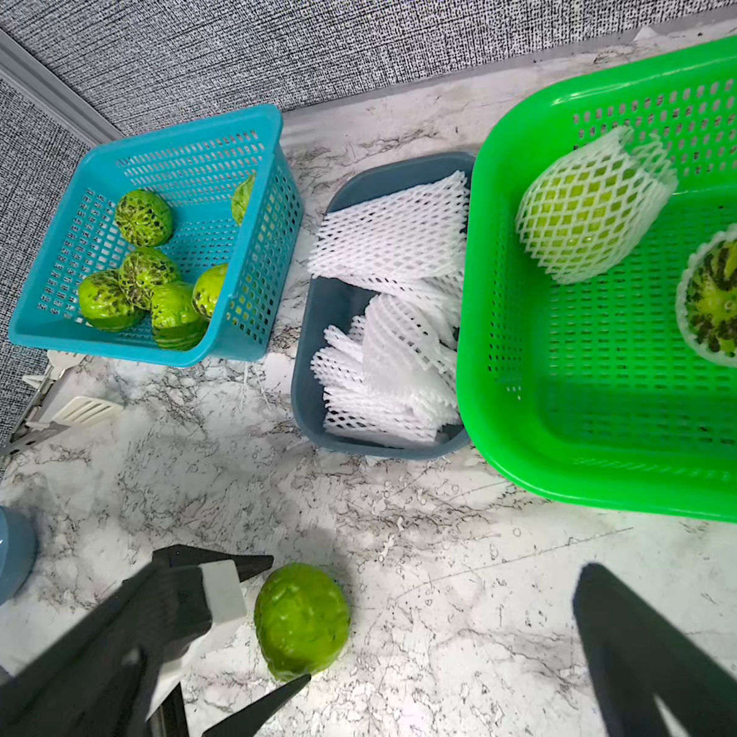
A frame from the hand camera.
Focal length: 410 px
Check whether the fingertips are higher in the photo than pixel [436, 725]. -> yes
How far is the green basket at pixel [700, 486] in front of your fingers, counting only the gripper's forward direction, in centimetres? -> 9.3
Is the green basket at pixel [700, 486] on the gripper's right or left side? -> right
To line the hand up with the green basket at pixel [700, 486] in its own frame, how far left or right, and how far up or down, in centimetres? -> 15.5 right; 5.4 down
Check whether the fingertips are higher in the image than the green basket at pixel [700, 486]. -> no
